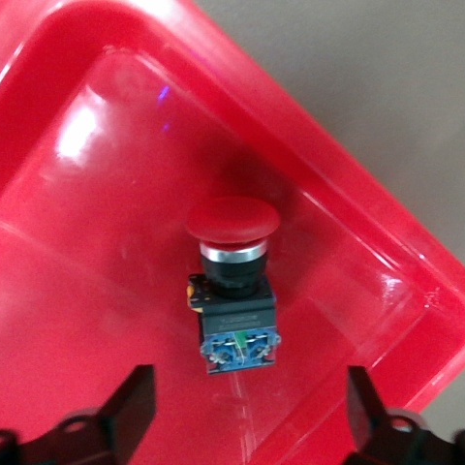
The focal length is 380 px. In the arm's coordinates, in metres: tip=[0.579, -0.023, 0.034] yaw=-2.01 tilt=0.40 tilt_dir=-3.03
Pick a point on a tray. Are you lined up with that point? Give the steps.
Tray: at (60, 321)
Where the gripper would land: (247, 359)
Error right in the picture: about -0.084 m
Error up in the picture: about 0.017 m
Picture right, in the arm's axes = (cos(yaw), sin(yaw)) = (cos(-2.01), sin(-2.01)) = (-0.425, -0.905)
Picture up, in the arm's axes = (-sin(yaw), cos(yaw)) = (0.905, -0.425)
Move = error right * picture right + error up * picture up = -0.084 * (-0.425, -0.905) + 0.017 * (0.905, -0.425) = (0.051, 0.069) m
Goal = tip + move = (0.579, -0.023) + (0.051, 0.069) = (0.630, 0.046) m
Distance to move = sqrt(0.051^2 + 0.069^2) = 0.086 m
Lined up (within 0.02 m)? 0.086 >= 0.02, so no
